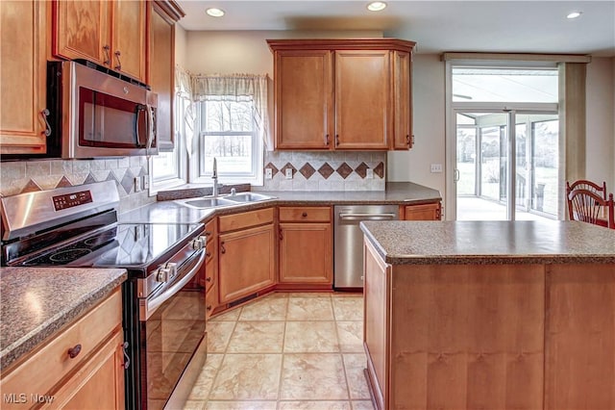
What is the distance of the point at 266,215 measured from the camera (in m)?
3.53

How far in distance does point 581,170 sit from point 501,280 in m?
4.59

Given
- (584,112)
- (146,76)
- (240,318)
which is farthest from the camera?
(584,112)

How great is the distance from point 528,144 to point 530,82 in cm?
79

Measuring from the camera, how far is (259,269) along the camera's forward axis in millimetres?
3514

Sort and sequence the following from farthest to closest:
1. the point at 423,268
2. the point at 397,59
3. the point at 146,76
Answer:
the point at 397,59
the point at 146,76
the point at 423,268

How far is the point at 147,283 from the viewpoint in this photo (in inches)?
58.6

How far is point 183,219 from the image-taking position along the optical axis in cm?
258

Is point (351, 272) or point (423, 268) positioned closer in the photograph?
point (423, 268)

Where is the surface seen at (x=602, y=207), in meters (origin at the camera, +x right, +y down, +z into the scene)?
(2.81, 0.02, 3.93)

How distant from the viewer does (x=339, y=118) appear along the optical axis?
12.8 ft

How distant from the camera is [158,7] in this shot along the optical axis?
2.62 metres

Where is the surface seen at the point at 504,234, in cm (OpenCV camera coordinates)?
(95, 14, 200)

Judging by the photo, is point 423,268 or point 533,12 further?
point 533,12

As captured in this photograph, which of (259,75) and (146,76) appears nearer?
(146,76)

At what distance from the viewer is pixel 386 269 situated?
1669mm

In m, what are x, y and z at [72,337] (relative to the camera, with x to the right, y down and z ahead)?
(-0.63, 0.35, 1.11)

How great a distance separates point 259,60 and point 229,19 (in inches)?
19.0

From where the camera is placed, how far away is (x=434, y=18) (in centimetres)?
386

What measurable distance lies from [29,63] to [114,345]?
998mm

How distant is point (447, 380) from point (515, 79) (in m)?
4.70

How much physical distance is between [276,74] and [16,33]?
2.69 meters

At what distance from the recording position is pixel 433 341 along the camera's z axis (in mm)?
1661
